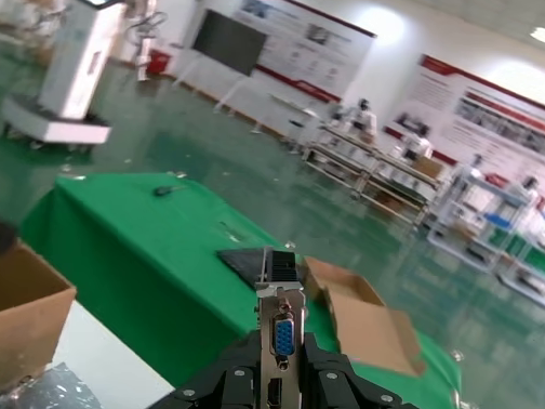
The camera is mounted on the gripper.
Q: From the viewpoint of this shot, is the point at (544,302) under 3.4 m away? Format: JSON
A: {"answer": false}
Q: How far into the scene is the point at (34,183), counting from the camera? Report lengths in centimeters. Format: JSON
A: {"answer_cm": 260.4}
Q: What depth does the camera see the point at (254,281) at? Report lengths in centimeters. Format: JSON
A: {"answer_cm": 113.5}
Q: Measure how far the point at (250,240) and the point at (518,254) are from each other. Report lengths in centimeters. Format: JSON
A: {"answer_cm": 621.4}
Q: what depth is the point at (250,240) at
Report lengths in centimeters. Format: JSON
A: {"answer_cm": 140.3}
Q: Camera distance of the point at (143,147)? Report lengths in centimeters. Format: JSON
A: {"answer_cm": 429.4}
